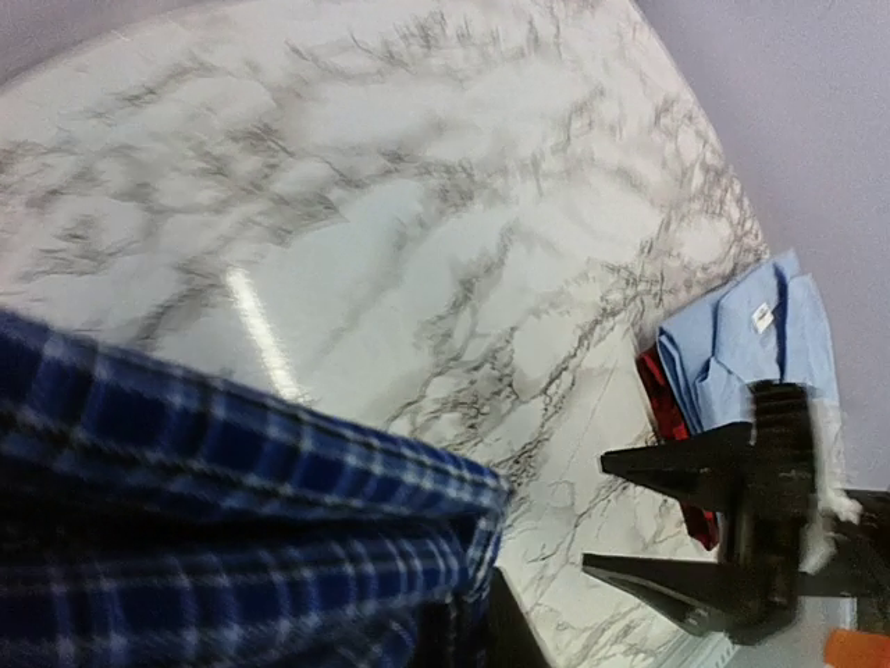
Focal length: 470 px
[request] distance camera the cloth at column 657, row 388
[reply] 375 millimeters
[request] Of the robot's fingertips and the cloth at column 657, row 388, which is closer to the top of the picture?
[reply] the cloth at column 657, row 388
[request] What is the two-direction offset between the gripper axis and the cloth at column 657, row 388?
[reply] right: 172 millimeters, down: 105 millimeters
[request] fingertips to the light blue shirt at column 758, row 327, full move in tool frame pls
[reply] right: 281 millimeters, down: 55 millimeters, forward: 283 millimeters
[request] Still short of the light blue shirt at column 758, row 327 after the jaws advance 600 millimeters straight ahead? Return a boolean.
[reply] false
